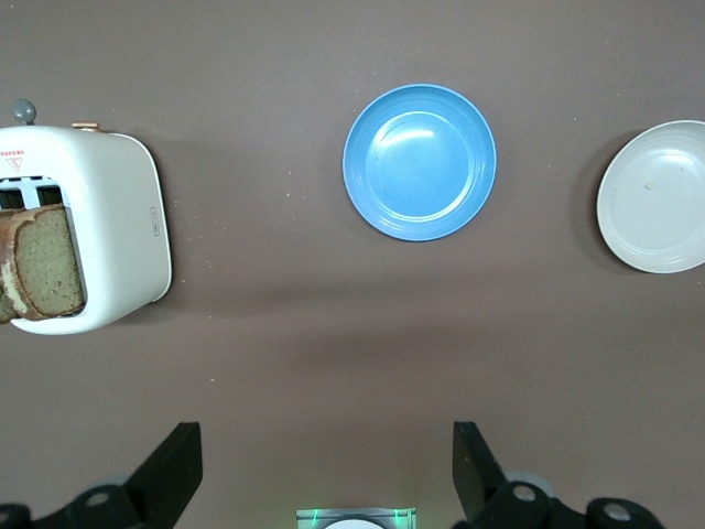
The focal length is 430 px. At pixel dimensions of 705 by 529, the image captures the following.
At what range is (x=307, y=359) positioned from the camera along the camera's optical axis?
638mm

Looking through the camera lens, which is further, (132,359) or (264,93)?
(132,359)

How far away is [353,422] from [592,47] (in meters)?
0.613

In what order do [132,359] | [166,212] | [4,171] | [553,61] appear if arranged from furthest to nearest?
[132,359] > [166,212] > [553,61] > [4,171]

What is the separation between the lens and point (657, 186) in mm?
563

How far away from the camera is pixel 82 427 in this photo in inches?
26.47

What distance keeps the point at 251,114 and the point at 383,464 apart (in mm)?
557

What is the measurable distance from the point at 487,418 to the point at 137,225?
1.841 ft

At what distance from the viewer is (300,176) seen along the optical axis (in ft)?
1.910

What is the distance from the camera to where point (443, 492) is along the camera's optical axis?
68.0 cm

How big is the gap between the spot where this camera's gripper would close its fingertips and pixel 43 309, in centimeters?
38.3

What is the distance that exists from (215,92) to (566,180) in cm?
48.4

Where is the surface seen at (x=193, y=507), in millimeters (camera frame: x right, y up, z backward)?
(-269, -394, -699)

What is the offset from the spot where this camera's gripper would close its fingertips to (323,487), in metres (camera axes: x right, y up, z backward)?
(-0.042, -0.289, -0.520)

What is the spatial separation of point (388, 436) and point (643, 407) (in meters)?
0.389

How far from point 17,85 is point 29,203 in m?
0.240

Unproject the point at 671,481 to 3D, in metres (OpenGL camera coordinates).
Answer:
(0.495, -0.332, -0.665)

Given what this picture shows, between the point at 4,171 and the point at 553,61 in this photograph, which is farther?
the point at 553,61

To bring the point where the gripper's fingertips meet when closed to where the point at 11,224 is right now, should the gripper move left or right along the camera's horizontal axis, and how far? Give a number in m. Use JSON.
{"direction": "left", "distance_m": 0.303}

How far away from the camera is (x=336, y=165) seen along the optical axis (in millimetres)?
578

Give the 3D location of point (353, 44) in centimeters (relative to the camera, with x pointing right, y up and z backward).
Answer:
(-0.4, 28.8, -54.5)

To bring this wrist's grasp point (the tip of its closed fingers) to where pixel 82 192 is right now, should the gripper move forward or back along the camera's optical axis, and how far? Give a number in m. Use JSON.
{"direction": "forward", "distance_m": 0.273}

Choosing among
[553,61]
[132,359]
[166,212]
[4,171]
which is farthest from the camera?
[132,359]

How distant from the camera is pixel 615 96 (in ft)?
1.800

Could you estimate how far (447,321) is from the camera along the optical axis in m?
0.619

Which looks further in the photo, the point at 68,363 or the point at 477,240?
the point at 68,363

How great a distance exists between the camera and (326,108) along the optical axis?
1.846 feet
